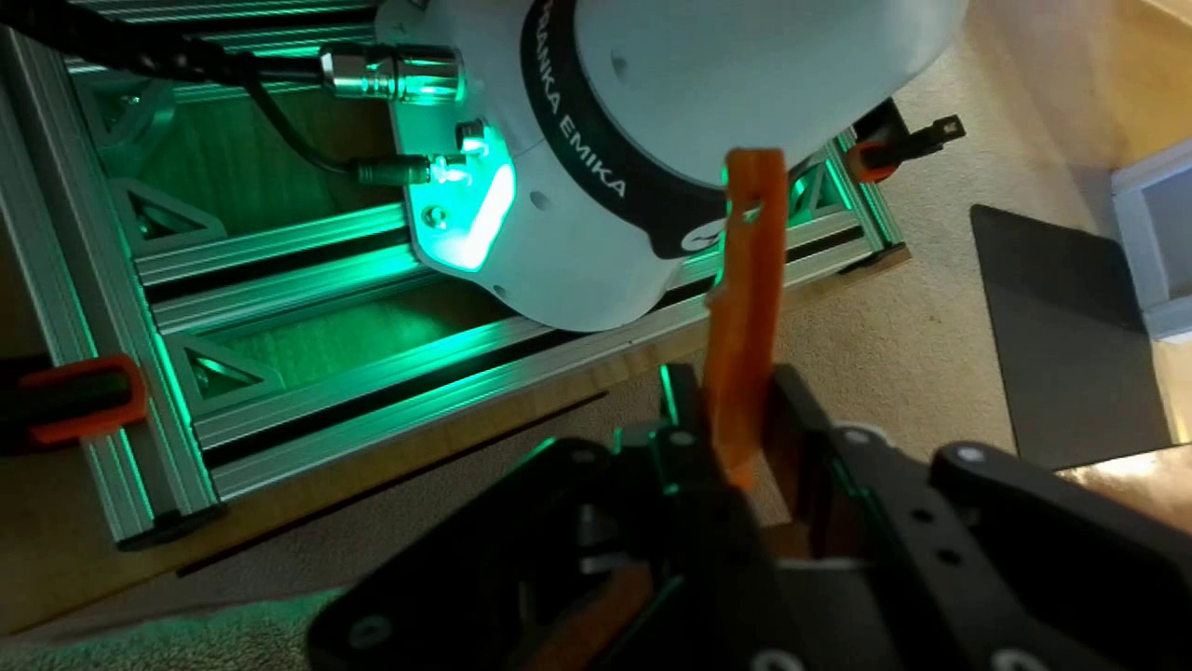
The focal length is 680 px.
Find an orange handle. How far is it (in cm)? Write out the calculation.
Position in the image: (747, 292)
Edge pixels: (711, 313), (776, 321)
Apparent size = √((776 − 711)² + (321 − 313)²) = 65 px
Real size ≈ 1.5 cm
Depth = focal length × real size ÷ apparent size = 680 × 1.5 ÷ 65 = 15.7 cm
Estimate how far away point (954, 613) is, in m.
0.076
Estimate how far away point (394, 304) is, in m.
0.375
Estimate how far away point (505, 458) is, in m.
1.125
